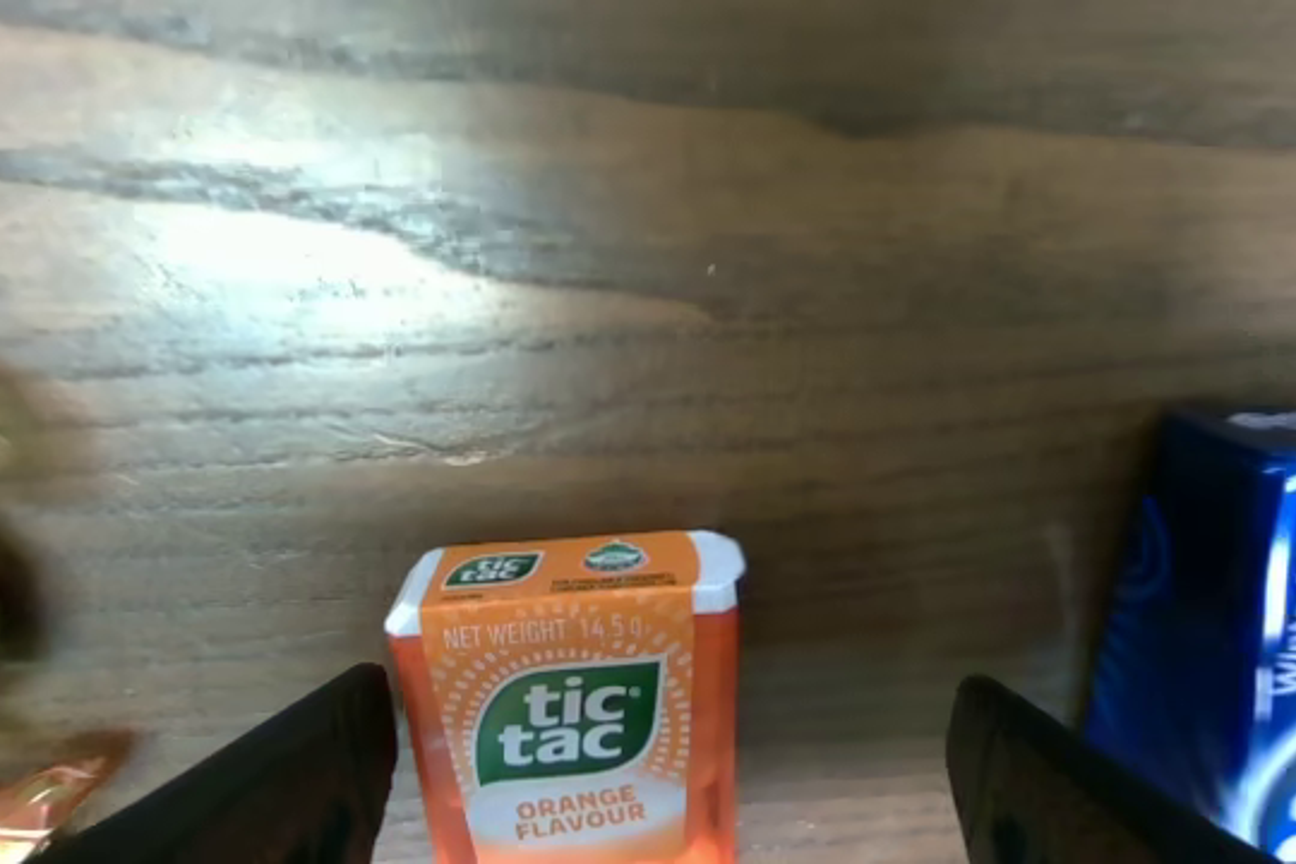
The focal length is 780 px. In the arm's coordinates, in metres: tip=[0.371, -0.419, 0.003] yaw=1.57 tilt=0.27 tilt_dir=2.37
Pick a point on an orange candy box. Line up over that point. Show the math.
Orange candy box: pixel (565, 699)
Where the gripper would land: (657, 721)
Error right in the picture ≈ -0.011 m
Error up in the picture ≈ 0.010 m
Picture right, in the arm's axes = (cos(yaw), sin(yaw)) = (cos(1.57), sin(1.57)) = (0.001, 1.000)
Picture up, in the arm's axes = (-sin(yaw), cos(yaw)) = (-1.000, 0.001)
Move = error right * picture right + error up * picture up = -0.011 * (0.001, 1.000) + 0.010 * (-1.000, 0.001) = (-0.010, -0.011) m
Goal = tip + move = (0.371, -0.419) + (-0.010, -0.011) = (0.361, -0.430) m
Length of the move = sqrt((-0.010)^2 + (-0.011)^2) = 0.015 m
Lined up before the move (within 0.02 m)? 0.015 < 0.02, so yes
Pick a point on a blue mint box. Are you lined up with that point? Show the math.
Blue mint box: pixel (1273, 627)
Where the gripper would land: (657, 721)
Error right in the picture ≈ 0.062 m
Error up in the picture ≈ 0.019 m
Picture right, in the arm's axes = (cos(yaw), sin(yaw)) = (cos(1.57), sin(1.57)) = (0.001, 1.000)
Picture up, in the arm's axes = (-sin(yaw), cos(yaw)) = (-1.000, 0.001)
Move = error right * picture right + error up * picture up = 0.062 * (0.001, 1.000) + 0.019 * (-1.000, 0.001) = (-0.019, 0.062) m
Goal = tip + move = (0.371, -0.419) + (-0.019, 0.062) = (0.352, -0.357) m
Length of the move = sqrt((-0.019)^2 + 0.062^2) = 0.065 m
Lined up (within 0.02 m)? 0.065 >= 0.02, so no
